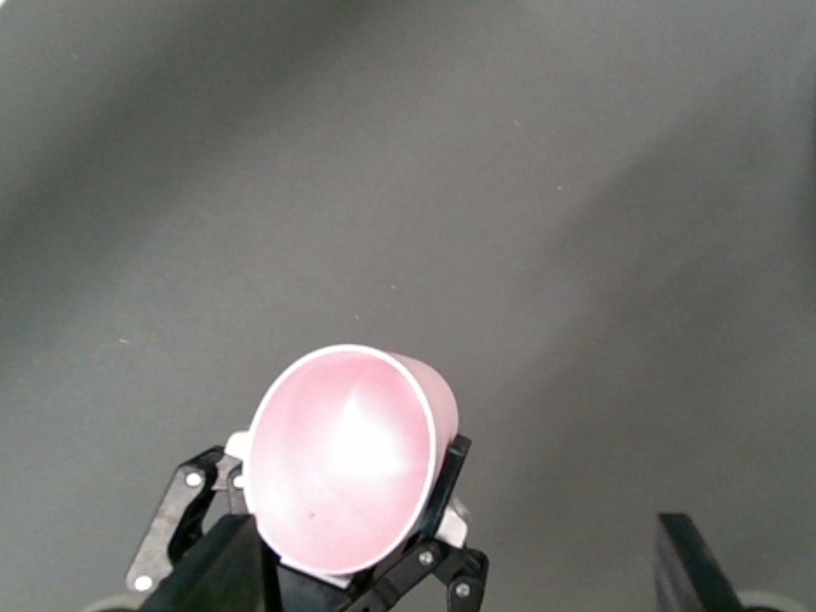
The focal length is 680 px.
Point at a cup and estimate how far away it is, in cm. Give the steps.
Location: (347, 459)
Endpoints: (250, 425), (428, 496)
Size in the image = sqrt((428 - 250)**2 + (496 - 425)**2) = 192 px
True size ~ 7.4 cm
Depth = focal length * true size / size in the image = 680 * 7.4 / 192 = 26.2 cm
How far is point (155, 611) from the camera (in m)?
0.115
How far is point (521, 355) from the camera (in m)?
0.595
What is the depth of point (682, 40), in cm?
53.3
